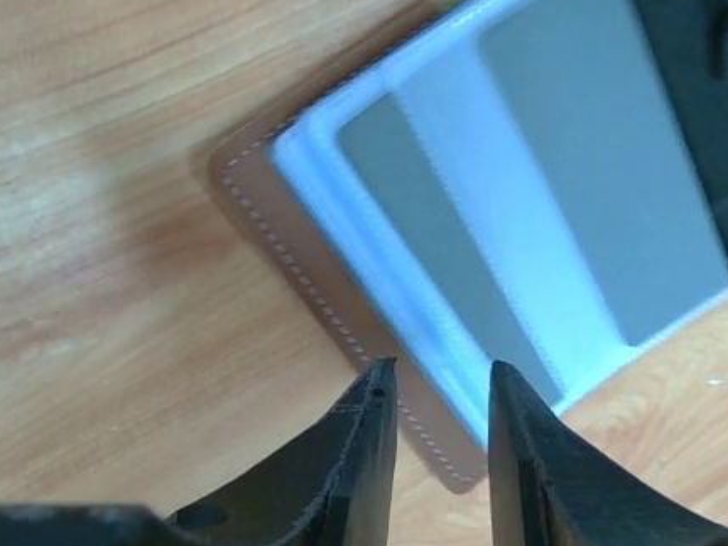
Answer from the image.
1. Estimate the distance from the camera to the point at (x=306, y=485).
86 mm.
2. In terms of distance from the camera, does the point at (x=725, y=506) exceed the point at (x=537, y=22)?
Yes.
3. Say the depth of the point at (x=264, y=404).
169 mm.
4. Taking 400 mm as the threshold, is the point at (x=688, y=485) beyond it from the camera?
No.
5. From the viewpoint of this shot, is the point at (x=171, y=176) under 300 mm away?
Yes.
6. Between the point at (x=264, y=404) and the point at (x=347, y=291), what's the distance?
33 mm.
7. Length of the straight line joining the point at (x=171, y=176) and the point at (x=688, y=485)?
170 mm.
